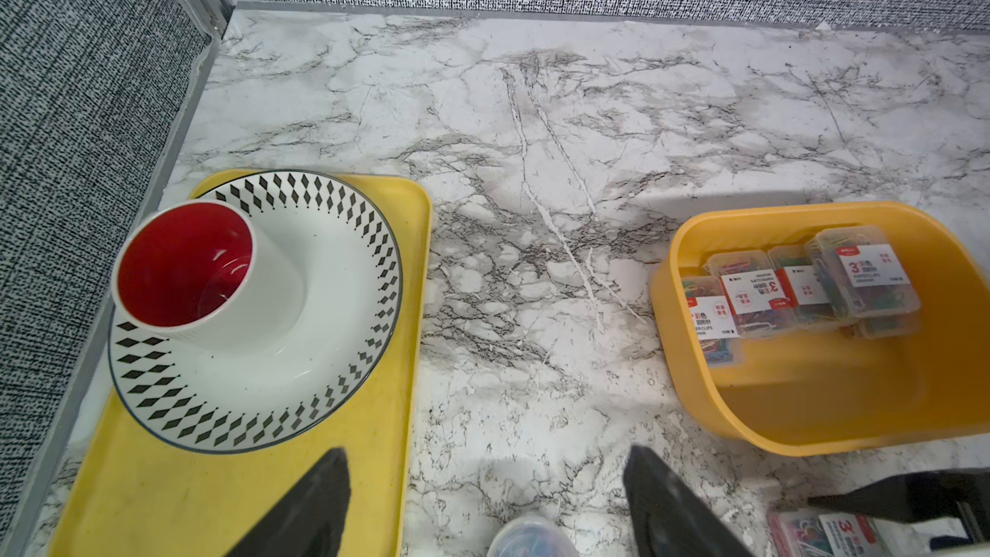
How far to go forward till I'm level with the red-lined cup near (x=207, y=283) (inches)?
Around 7 in forward.
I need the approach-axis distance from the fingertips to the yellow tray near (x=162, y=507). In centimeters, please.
9 cm.
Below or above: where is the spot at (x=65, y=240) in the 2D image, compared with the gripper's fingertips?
The spot at (x=65, y=240) appears above the gripper's fingertips in the 2D image.
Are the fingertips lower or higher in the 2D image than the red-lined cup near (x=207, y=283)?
In the 2D image, the fingertips appear lower than the red-lined cup near (x=207, y=283).
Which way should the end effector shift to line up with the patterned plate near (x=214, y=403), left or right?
I'm going with left.
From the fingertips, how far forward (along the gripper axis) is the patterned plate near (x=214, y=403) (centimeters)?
Estimated 13 cm.
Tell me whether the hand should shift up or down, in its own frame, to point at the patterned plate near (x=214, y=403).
You'd move down.
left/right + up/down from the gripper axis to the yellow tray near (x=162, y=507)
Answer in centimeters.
The in-plane displacement from the gripper axis to the yellow tray near (x=162, y=507) amounts to 21 cm to the left and 17 cm down.
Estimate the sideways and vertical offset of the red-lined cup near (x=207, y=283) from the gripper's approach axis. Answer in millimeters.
The gripper should go 203 mm to the left and 54 mm down.
